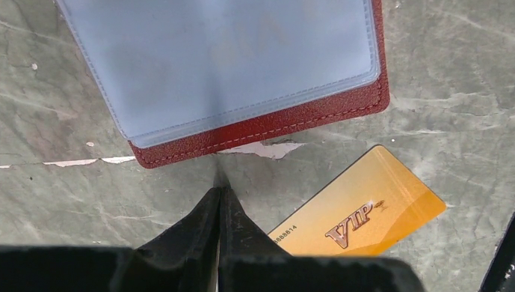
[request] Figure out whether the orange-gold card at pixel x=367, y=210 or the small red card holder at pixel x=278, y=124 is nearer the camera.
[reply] The small red card holder.
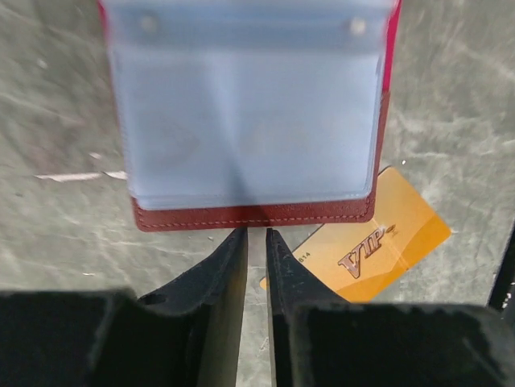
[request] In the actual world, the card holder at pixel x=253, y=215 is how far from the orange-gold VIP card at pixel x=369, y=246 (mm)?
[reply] Approximately 62mm.
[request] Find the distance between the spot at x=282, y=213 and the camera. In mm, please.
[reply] Approximately 150mm.
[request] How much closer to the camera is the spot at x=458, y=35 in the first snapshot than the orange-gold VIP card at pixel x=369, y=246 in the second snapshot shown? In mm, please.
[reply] 46mm.
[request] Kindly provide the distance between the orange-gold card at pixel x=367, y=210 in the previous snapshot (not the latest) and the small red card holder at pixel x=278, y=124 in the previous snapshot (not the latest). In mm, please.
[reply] Approximately 66mm.
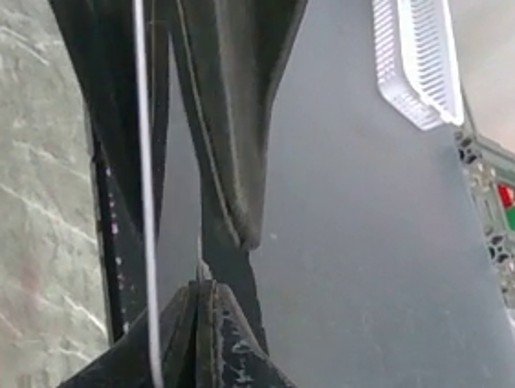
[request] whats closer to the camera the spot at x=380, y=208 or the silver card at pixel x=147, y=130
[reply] The silver card at pixel x=147, y=130.
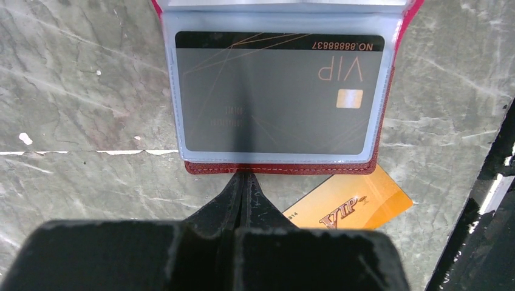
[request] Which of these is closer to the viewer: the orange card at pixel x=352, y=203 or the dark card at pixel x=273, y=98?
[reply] The dark card.
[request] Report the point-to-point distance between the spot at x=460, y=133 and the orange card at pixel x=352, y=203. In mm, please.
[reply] Approximately 69mm.
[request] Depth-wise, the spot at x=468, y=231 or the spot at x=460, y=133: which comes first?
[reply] The spot at x=460, y=133.
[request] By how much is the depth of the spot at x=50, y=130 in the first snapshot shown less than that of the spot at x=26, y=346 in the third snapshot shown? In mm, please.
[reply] 267mm.
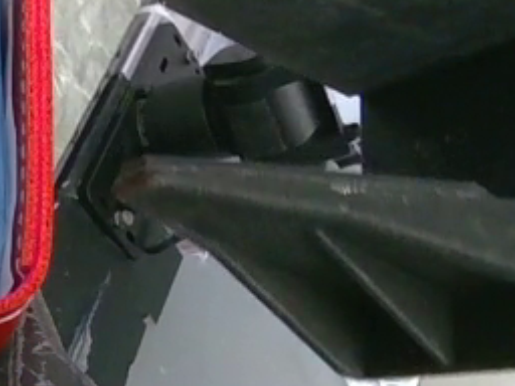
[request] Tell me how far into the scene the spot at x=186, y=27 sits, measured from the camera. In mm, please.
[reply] Approximately 711mm.
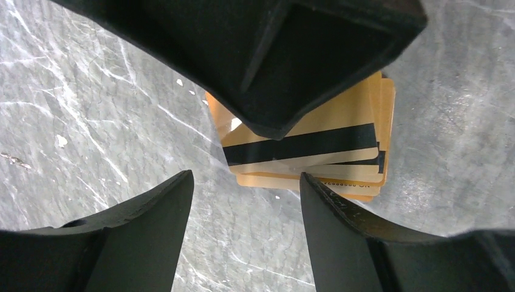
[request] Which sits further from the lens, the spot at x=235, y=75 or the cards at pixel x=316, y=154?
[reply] The cards at pixel x=316, y=154.
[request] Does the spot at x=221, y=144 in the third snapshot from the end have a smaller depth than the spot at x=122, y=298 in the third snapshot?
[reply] Yep.
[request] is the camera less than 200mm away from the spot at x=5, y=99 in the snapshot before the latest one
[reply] Yep.
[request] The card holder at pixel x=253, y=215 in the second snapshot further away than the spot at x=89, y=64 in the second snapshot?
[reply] Yep.
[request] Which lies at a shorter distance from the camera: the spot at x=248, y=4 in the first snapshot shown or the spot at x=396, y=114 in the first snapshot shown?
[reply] The spot at x=248, y=4 in the first snapshot shown.
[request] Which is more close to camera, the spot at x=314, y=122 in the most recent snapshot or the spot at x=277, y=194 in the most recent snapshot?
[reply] The spot at x=314, y=122 in the most recent snapshot.
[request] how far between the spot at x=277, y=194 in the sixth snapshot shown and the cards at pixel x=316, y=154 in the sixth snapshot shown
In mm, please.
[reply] Approximately 42mm.
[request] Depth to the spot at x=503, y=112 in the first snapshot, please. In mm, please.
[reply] Approximately 137mm.
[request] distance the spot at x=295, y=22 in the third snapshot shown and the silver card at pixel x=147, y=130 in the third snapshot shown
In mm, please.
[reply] Approximately 46mm.
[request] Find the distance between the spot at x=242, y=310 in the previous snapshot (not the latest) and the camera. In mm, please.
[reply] Approximately 722mm.
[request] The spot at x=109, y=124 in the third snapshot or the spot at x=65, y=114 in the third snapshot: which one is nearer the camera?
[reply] The spot at x=109, y=124 in the third snapshot.
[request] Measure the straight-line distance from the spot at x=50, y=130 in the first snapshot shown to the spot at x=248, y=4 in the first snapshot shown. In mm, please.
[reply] Approximately 97mm.
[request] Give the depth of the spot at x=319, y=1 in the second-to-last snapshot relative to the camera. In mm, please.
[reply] Approximately 191mm.
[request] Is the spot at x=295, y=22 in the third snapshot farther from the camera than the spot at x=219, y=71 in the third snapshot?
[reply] Yep.
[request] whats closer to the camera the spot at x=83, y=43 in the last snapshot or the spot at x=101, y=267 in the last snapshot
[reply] The spot at x=101, y=267 in the last snapshot.
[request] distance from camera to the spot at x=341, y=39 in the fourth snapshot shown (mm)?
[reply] Approximately 105mm.
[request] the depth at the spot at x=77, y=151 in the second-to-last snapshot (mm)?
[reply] Approximately 566mm.
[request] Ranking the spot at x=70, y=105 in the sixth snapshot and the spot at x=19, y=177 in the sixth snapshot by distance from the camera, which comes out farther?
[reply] The spot at x=19, y=177 in the sixth snapshot.
